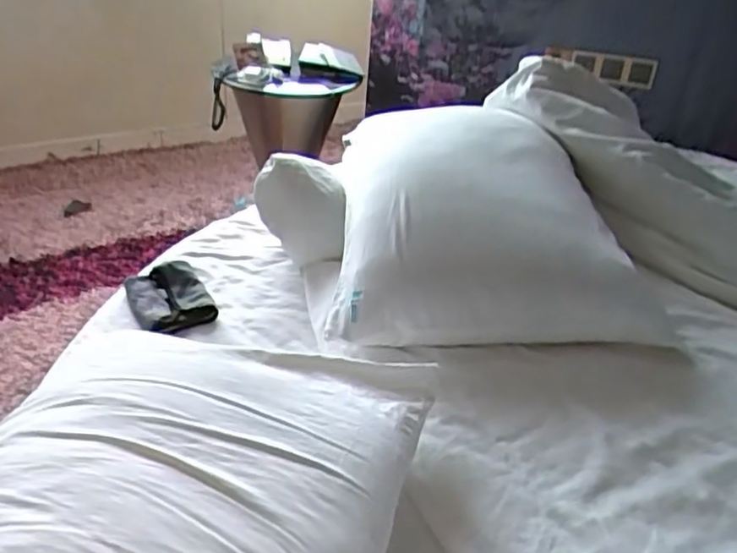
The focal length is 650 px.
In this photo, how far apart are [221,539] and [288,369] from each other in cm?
24.8

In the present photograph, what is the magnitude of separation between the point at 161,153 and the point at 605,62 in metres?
1.649

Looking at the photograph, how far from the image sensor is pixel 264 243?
1167 millimetres

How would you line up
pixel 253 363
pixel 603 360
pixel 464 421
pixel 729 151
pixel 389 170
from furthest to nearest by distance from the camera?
pixel 729 151, pixel 389 170, pixel 603 360, pixel 464 421, pixel 253 363

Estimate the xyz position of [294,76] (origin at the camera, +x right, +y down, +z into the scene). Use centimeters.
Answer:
(-22.6, -61.1, 200.2)

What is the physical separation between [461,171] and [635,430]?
452 millimetres

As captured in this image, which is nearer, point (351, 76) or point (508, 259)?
point (508, 259)

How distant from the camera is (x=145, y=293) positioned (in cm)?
98.3

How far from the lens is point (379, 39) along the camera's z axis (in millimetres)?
2299

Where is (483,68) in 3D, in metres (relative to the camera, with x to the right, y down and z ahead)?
(0.387, -0.699, 2.195)

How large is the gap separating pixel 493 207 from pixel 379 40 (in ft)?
4.963

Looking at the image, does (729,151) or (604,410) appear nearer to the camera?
(604,410)

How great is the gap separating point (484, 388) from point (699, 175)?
0.588m

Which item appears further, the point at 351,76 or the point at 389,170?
the point at 351,76

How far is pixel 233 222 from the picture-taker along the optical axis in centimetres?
123.0

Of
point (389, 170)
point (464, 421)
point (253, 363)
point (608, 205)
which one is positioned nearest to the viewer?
point (253, 363)

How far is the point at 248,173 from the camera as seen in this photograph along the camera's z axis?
2.523 m

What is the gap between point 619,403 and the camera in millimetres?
827

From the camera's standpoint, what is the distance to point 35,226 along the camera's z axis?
2.007 m

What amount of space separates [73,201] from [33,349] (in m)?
0.730

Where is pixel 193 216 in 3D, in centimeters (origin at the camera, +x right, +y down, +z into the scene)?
(-58.5, -20.0, 219.5)

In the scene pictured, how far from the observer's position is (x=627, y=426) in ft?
2.605

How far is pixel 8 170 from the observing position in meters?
2.192
